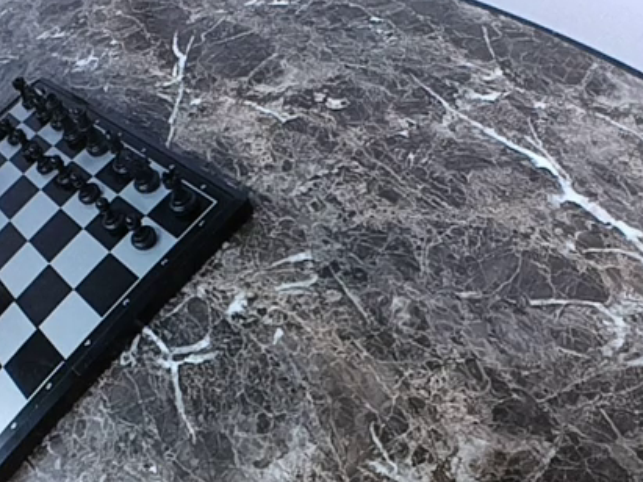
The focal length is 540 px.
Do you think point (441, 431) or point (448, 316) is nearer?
point (441, 431)

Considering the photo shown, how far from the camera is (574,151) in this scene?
32.1 centimetres

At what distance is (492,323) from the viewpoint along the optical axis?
266 mm

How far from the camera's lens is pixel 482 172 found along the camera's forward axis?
12.63 inches

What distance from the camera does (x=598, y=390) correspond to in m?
0.237

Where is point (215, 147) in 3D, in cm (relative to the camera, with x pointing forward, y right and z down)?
(36.5, -7.3, -6.5)

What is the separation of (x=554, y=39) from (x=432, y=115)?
14.2cm

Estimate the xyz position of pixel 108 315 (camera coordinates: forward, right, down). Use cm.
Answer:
(28.2, -11.9, 4.1)

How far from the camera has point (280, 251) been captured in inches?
12.15

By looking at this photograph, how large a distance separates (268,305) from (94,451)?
125mm

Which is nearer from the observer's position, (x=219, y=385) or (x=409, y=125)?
(x=219, y=385)

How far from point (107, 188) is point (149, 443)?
0.171 m

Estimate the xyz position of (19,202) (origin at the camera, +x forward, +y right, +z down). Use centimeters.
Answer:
(34.5, -21.7, -3.0)

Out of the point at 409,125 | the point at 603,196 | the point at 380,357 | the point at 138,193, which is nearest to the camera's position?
the point at 380,357

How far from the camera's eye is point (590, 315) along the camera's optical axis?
0.851 ft

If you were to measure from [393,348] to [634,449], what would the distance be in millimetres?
135

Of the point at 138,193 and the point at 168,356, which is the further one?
the point at 138,193

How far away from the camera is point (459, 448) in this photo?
23.4cm

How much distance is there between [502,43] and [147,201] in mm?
291

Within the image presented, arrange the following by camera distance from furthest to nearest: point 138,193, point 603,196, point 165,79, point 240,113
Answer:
point 165,79
point 240,113
point 138,193
point 603,196

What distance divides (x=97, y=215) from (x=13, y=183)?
9.8 cm

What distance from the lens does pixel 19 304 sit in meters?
0.294

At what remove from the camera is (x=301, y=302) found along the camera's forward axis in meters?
0.288
